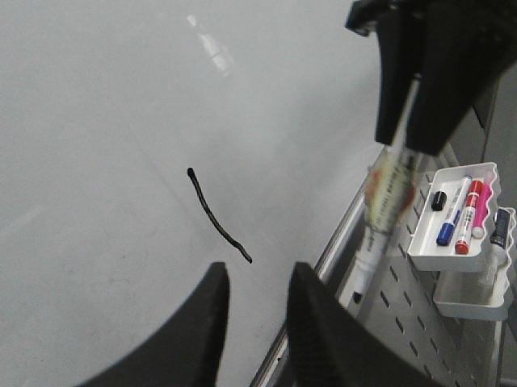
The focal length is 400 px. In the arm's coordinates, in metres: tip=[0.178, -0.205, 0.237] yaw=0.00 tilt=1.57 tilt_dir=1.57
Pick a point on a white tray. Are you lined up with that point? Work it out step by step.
White tray: at (430, 257)
Going straight down, the gripper lands at: (283, 325)
Gap right in the picture: about 0.083 m
Gap up in the picture: about 0.331 m
Picture right, in the arm's axes = (cos(yaw), sin(yaw)) = (cos(0.00), sin(0.00)) = (1.000, 0.000)
Picture up, in the arm's axes = (-sin(yaw), cos(yaw)) = (0.000, 1.000)
Move = gap right * picture right + gap up * picture up = 0.083 * (1.000, 0.000) + 0.331 * (0.000, 1.000) = (0.083, 0.331) m
New position = tip + move = (0.178, -0.205) + (0.083, 0.331) = (0.261, 0.126) m
Distance to move = sqrt(0.083^2 + 0.331^2) = 0.341 m
Lined up (within 0.02 m)? 0.341 >= 0.02, so no
